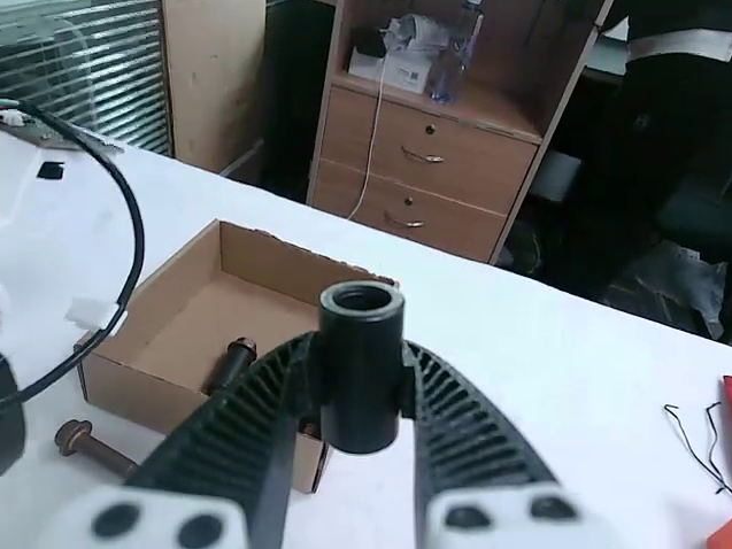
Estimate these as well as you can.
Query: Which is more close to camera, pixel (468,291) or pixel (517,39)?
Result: pixel (468,291)
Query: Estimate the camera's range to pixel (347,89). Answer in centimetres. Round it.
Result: around 153 cm
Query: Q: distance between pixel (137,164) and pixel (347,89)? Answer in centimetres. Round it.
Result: around 106 cm
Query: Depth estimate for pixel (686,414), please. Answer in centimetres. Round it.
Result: around 45 cm
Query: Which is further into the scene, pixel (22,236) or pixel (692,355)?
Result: pixel (692,355)
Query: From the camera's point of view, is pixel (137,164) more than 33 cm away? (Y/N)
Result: Y
